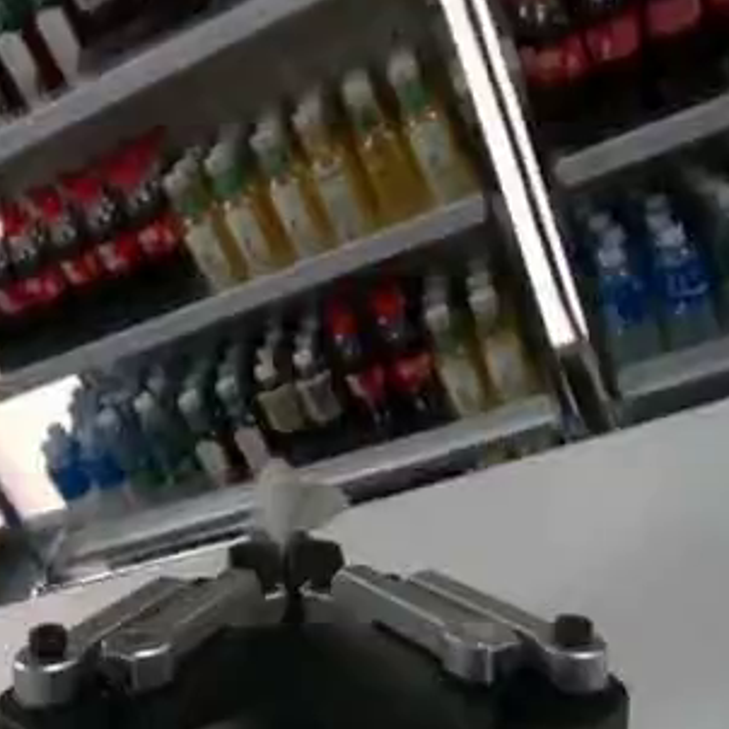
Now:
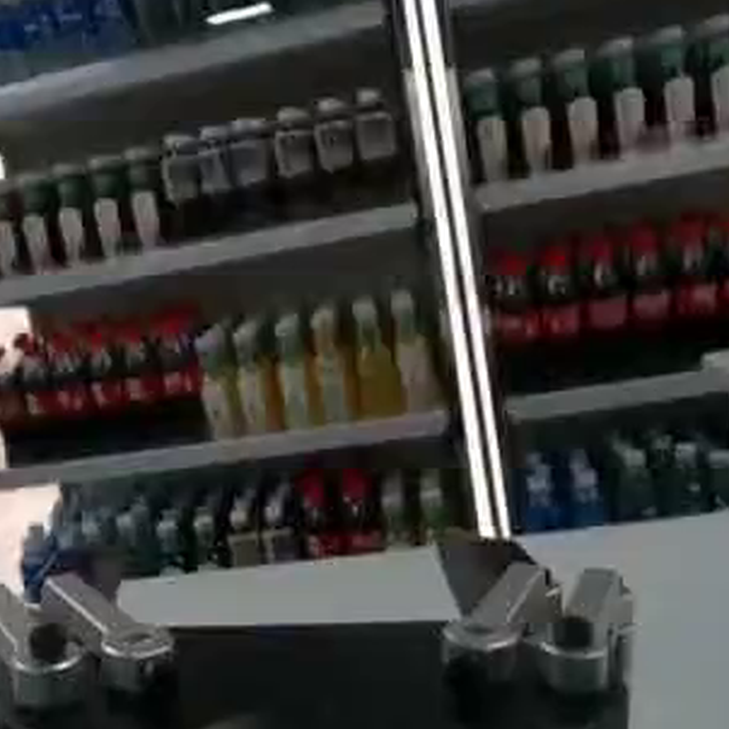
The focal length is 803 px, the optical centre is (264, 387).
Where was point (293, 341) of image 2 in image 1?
[277, 152]
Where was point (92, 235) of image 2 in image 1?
[6, 81]
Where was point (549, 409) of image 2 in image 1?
[612, 160]
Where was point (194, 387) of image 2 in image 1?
[175, 237]
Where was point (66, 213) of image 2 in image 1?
out of view
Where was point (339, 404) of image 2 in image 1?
[350, 214]
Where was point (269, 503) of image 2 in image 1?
[296, 345]
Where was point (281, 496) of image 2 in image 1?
[308, 334]
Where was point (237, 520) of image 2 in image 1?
[264, 375]
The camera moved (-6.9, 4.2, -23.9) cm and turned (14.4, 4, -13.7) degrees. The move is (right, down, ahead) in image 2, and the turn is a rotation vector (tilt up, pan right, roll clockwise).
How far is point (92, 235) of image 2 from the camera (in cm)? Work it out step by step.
In image 1: (6, 81)
Lens distortion: small
With the camera's turn undone = (6, 81) rotated by (-14.4, -4, 13.7) degrees = (17, 235)
Disparity in x = 17 - 92 = -75 px
Pixels from centre = 17 - 264 = -247 px
Depth = (focal length * move right - pixels from centre * move ahead) / disparity = (803 * (-6.9) - (-247) * (-23.9)) / (-75) = (-5540.7 - 5903.3) / (-75) = -11444 / (-75) = 152.6 cm
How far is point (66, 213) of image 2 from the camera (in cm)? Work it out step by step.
In image 1: out of view, so can't triangulate
Estimated depth ~ 149.5 cm
